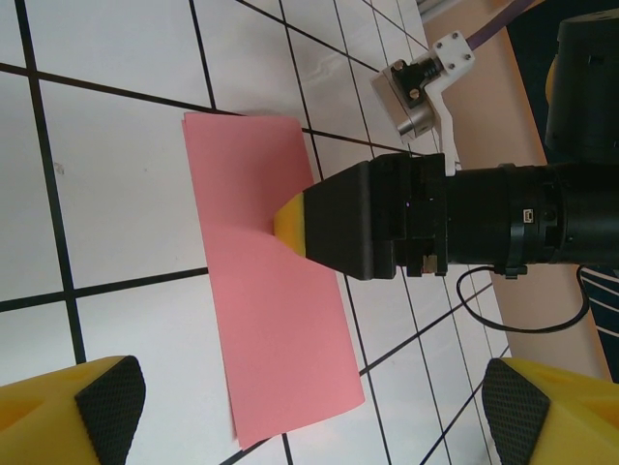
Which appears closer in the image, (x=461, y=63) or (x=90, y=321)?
(x=90, y=321)

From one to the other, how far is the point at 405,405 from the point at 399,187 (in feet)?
0.755

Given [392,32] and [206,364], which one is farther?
[392,32]

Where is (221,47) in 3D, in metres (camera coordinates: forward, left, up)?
(0.264, 0.060, 0.130)

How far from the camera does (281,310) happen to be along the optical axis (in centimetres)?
25.1

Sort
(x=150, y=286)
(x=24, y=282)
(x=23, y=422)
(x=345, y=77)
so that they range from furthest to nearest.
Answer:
(x=345, y=77)
(x=150, y=286)
(x=24, y=282)
(x=23, y=422)

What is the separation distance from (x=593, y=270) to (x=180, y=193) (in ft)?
2.114

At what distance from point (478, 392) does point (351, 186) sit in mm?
398

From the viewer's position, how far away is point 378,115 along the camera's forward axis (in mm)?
433

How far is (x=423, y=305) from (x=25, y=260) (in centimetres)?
35.4

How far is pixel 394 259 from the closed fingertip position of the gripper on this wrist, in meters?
0.111

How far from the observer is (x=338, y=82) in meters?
0.380

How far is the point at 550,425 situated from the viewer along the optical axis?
69 mm

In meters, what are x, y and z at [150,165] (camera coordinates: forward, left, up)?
(0.203, 0.084, 0.037)

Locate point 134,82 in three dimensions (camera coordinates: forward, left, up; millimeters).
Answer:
(207, 94, 83)

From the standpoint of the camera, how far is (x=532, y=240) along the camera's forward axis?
19.5 centimetres

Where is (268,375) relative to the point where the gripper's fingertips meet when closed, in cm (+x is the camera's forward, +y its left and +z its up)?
(13.6, 2.5, -5.0)

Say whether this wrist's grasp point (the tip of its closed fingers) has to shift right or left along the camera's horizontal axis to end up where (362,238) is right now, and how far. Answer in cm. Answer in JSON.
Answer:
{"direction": "right", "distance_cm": 2.5}

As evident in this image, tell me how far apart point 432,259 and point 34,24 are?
219 mm

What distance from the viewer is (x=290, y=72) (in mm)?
321

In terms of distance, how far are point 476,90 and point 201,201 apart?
0.631 m

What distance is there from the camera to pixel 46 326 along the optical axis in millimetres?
152

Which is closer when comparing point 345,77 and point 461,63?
point 461,63

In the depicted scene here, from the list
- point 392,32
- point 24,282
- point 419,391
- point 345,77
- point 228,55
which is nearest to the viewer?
point 24,282

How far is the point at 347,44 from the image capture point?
415 mm

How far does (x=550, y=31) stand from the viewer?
612 millimetres

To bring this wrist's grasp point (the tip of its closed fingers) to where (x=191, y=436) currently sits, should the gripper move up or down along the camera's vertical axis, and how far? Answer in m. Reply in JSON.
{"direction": "down", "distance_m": 0.064}
